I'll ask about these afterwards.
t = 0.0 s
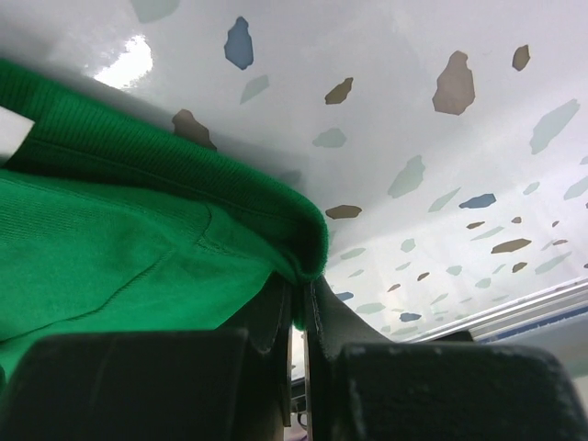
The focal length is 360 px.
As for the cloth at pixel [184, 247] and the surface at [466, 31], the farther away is the cloth at pixel [184, 247].
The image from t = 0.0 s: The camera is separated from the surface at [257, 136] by 0.10 m.
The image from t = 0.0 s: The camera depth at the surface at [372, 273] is 0.18 m.
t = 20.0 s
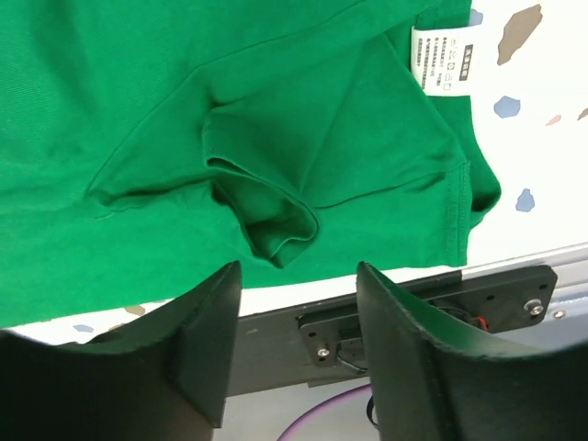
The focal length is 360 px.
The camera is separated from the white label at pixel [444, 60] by 0.17 m.
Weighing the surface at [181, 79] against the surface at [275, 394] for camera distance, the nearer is the surface at [181, 79].
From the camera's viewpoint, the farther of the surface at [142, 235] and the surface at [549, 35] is the surface at [142, 235].
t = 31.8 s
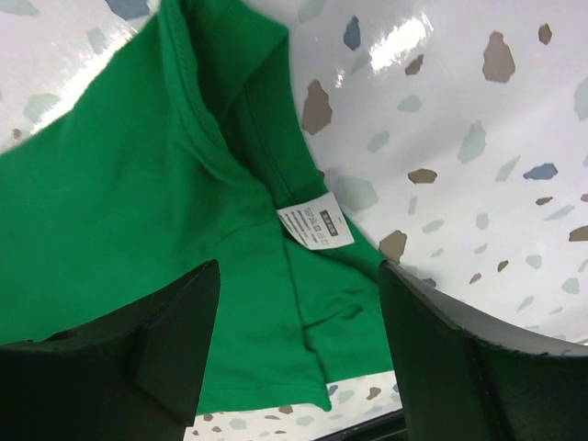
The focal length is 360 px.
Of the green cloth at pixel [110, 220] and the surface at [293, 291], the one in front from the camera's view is the green cloth at pixel [110, 220].
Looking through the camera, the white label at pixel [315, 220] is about 0.18 m away.
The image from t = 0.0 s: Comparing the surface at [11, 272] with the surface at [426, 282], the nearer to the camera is the surface at [11, 272].
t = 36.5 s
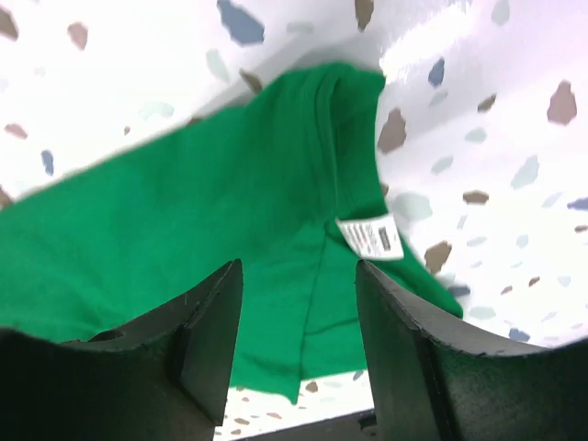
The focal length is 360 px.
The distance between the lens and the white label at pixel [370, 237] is 0.21 m.
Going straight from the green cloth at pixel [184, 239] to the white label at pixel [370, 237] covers 0.11 m.
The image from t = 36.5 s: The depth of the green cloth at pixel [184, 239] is 0.22 m.
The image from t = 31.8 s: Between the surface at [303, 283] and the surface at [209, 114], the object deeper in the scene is the surface at [303, 283].
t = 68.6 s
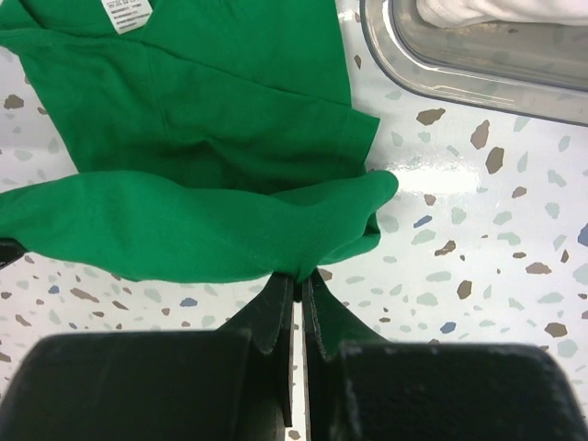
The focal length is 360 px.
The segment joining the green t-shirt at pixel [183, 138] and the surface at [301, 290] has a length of 0.21 m.
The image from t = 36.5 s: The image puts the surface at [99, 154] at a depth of 0.19 m.
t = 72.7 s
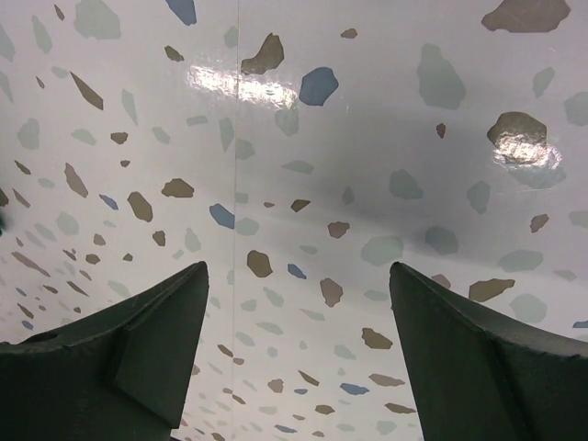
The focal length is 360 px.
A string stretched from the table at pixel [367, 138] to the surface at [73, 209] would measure 0.18 m.
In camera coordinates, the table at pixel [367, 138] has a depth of 0.14 m.
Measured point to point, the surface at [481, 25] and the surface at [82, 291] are 0.29 m apart.
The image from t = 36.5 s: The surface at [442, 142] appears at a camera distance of 0.17 m.
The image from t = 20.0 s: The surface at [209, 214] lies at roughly 0.20 m from the camera.
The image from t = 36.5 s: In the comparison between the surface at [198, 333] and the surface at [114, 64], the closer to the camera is the surface at [198, 333].
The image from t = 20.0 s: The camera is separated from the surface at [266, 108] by 0.17 m.
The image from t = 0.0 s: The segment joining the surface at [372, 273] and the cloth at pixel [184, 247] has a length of 0.10 m.
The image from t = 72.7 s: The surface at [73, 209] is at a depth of 0.21 m.
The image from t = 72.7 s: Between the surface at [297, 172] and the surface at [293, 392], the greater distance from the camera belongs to the surface at [293, 392].
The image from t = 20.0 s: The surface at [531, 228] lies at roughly 0.25 m from the camera.
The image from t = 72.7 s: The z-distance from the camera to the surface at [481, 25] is 0.11 m.
